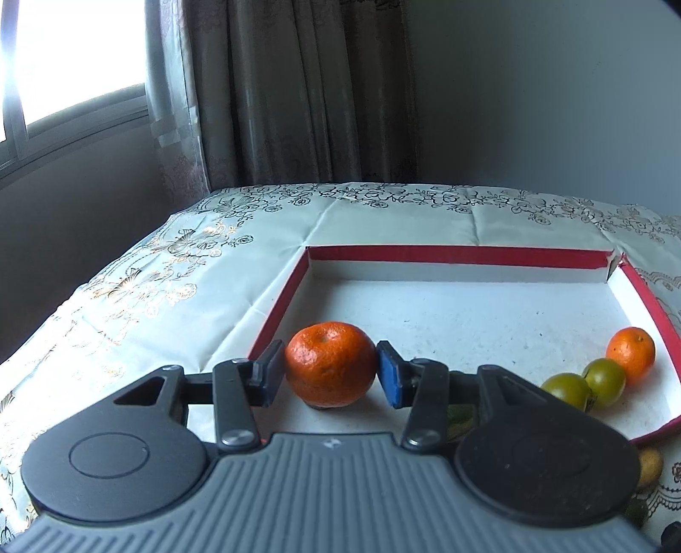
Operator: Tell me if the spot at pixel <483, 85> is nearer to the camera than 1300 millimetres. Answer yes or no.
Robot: yes
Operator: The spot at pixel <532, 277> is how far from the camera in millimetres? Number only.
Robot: 251
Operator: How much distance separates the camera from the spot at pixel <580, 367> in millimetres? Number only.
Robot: 169
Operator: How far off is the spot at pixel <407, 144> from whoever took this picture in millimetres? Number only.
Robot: 1142
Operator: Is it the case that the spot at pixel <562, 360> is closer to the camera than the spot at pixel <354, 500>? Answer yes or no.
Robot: no
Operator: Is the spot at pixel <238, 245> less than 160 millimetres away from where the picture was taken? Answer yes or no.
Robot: no
